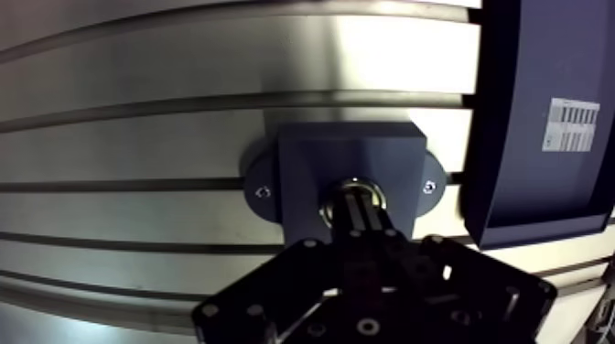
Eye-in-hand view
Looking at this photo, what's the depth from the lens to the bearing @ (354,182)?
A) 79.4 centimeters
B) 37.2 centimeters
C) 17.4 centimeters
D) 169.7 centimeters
C

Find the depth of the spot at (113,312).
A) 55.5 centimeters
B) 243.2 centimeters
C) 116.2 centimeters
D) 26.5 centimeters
D

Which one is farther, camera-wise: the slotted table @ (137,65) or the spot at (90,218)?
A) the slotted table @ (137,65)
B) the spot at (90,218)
B

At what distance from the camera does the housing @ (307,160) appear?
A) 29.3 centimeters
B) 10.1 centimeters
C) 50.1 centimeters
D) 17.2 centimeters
D

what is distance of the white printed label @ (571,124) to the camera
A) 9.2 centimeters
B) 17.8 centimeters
B

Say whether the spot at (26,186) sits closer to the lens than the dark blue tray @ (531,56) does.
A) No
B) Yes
A

